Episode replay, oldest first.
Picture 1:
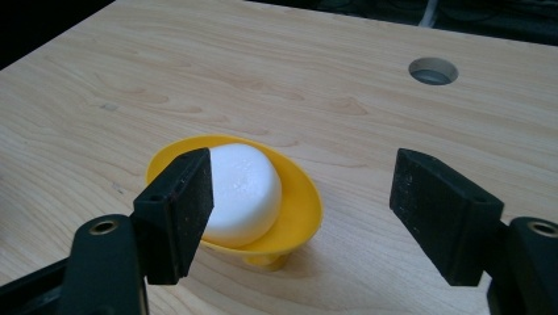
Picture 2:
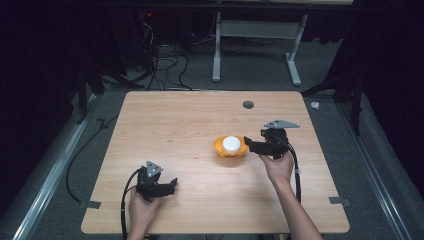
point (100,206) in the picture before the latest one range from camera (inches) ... 9.9
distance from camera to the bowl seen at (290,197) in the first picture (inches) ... 7.5
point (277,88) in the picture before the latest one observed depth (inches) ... 12.7
